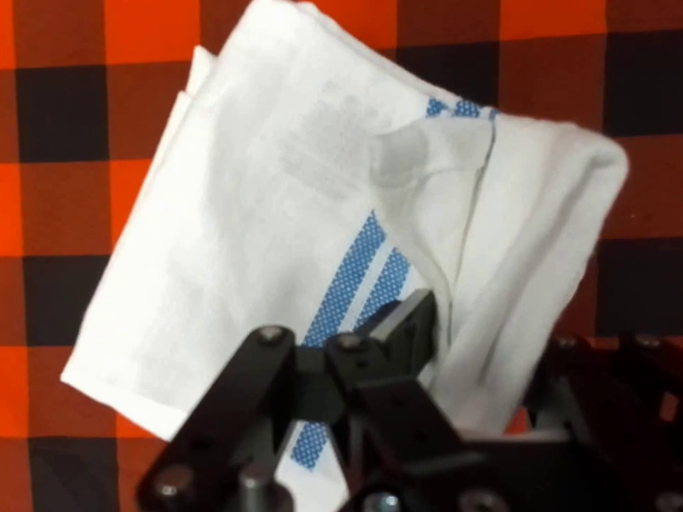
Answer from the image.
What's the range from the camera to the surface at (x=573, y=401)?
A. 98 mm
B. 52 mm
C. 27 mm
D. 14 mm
A. 98 mm
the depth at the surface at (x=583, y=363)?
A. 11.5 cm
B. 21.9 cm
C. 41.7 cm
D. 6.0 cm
A. 11.5 cm
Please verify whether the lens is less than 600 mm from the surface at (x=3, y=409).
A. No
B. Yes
B. Yes
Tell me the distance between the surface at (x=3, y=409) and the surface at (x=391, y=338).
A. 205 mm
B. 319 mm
A. 205 mm
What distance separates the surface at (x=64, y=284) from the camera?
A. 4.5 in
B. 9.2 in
B. 9.2 in
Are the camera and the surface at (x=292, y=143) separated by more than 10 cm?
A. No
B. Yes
B. Yes
